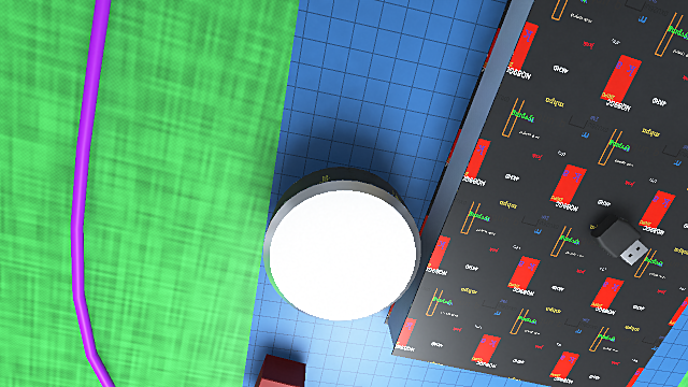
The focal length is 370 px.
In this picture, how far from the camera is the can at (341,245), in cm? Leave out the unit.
19.1
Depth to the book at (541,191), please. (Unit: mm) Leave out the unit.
192
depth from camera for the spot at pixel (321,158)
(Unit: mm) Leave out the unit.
211
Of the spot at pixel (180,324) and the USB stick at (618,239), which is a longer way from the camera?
spot at pixel (180,324)
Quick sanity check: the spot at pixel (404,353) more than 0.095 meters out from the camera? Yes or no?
yes
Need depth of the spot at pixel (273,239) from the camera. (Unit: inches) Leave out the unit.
7.4
